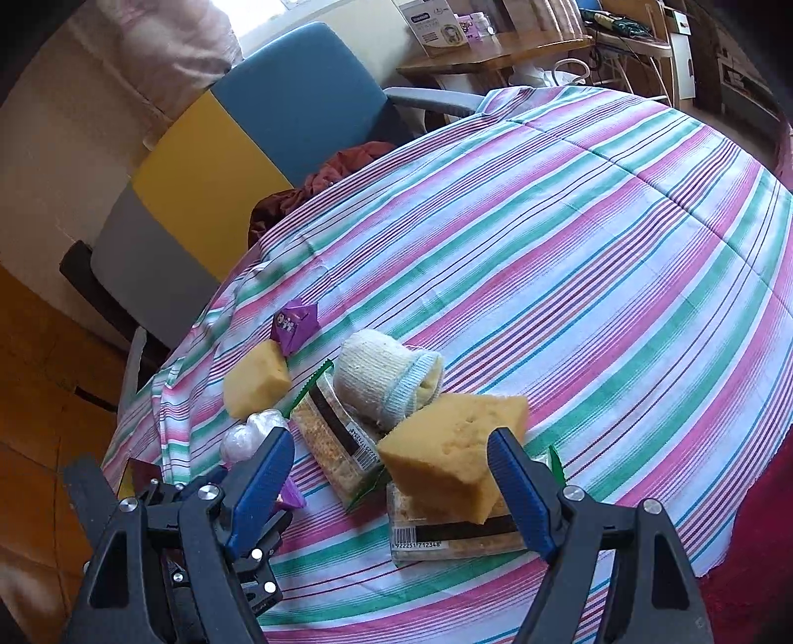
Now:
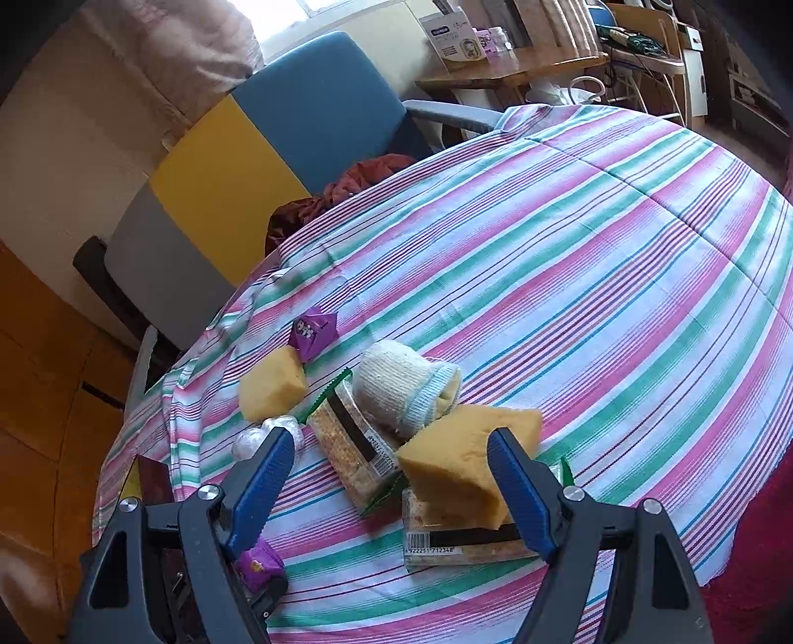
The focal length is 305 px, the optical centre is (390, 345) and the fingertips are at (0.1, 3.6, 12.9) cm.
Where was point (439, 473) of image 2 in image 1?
[422, 467]
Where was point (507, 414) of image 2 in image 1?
[491, 402]
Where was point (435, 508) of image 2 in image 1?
[420, 502]
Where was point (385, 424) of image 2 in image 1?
[366, 416]
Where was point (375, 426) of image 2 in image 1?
[356, 418]
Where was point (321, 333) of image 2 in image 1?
[301, 325]
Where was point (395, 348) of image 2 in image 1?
[375, 337]
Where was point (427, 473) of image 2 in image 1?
[410, 466]
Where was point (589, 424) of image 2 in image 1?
[577, 411]
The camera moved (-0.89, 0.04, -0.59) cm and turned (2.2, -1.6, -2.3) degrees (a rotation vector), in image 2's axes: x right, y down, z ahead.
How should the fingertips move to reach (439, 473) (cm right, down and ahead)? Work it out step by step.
Same point in image 1: (422, 467)
Lens distortion: too large to triangulate
Depth ≈ 13.7 cm
Right of the camera ≈ 2.4 cm
Down from the camera ≈ 6.2 cm
Offset = (right, down, depth) − fingertips = (2.4, 6.2, 13.7) − (0.1, 3.6, 12.9) = (2.3, 2.6, 0.8) cm
Would the fingertips close on that exact spot? no
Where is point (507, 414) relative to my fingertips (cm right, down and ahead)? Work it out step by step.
Same point in image 1: (491, 402)
Lens distortion: small
Corrected for the turn = (491, 402) rotated by (-2.2, 1.6, 2.3) degrees = (499, 419)
Shift in x = 499 − 507 = -8 px, too small to triangulate
Depth ≈ 16.6 cm
Right of the camera ≈ 6.9 cm
Down from the camera ≈ 4.1 cm
Offset = (right, down, depth) − fingertips = (6.9, 4.1, 16.6) − (0.1, 3.6, 12.9) = (6.8, 0.5, 3.7) cm
Would the fingertips close on that exact spot? no
